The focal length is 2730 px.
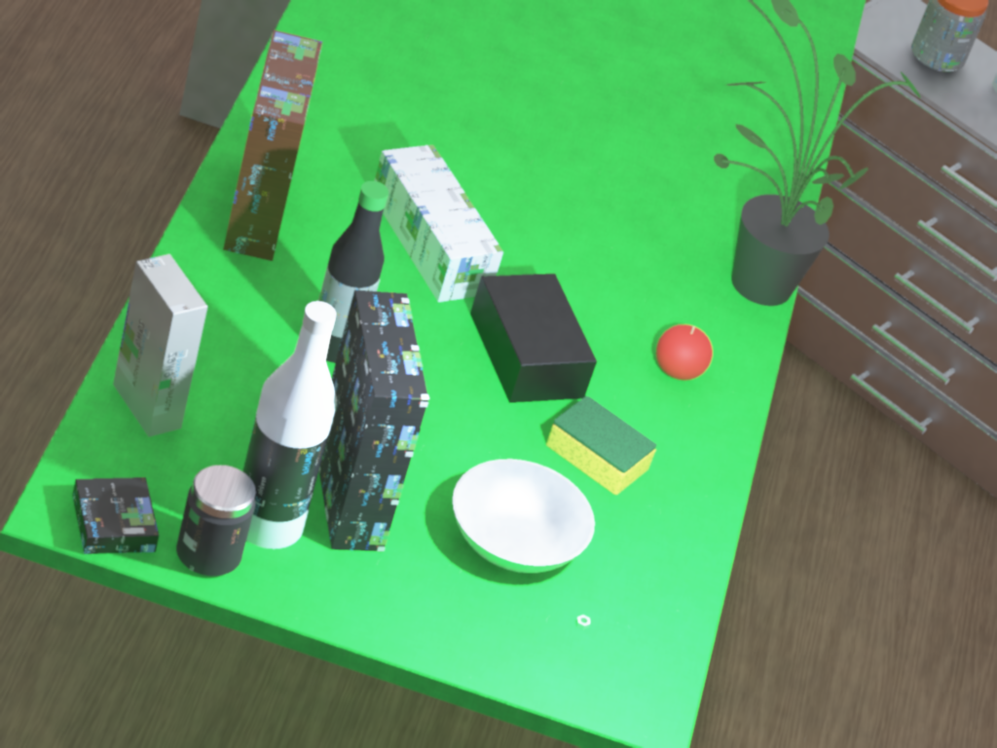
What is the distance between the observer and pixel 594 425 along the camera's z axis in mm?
3038

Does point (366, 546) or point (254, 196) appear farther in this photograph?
point (254, 196)

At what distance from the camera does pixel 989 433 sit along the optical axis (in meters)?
4.232

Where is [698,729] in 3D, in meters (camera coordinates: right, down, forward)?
(0.278, 0.493, 3.788)

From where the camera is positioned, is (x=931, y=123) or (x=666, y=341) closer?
(x=666, y=341)

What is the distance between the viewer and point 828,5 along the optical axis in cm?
385.5

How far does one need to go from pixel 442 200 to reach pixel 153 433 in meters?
0.505

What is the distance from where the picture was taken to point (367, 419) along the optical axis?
273.4 centimetres

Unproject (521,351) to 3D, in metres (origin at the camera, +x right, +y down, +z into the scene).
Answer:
(0.026, -0.026, 3.068)

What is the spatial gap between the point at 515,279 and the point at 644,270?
22.9 cm

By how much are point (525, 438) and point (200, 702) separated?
0.792 meters

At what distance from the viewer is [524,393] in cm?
308.7

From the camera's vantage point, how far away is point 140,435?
2919mm

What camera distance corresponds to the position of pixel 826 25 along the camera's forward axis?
381.5 centimetres

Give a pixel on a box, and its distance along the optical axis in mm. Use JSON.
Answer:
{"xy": [115, 515], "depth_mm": 2790}

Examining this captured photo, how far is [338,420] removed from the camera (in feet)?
9.392

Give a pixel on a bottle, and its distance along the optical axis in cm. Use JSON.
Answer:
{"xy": [291, 434], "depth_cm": 273.2}

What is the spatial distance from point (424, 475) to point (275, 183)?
1.280 ft

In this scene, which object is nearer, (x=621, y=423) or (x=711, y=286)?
(x=621, y=423)
